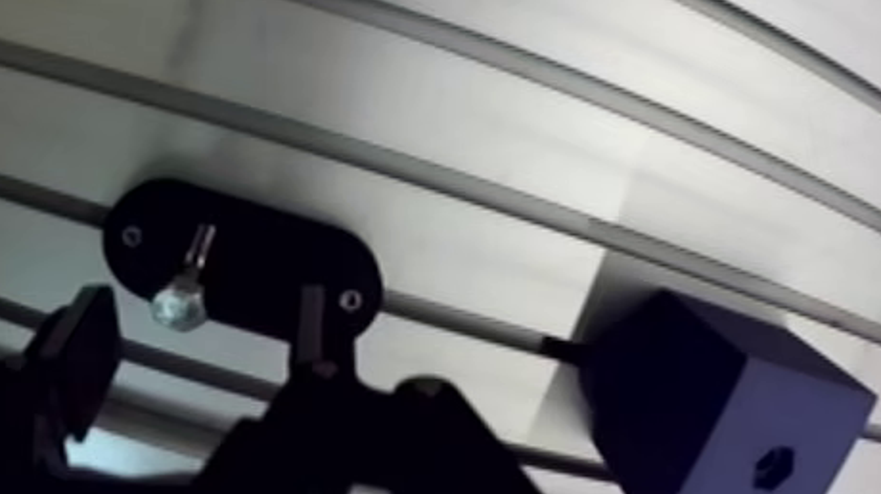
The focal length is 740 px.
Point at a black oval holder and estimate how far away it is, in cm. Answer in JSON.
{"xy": [278, 253], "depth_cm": 25.9}
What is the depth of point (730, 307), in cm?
27.9
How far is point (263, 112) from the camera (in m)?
0.256
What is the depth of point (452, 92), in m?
0.255
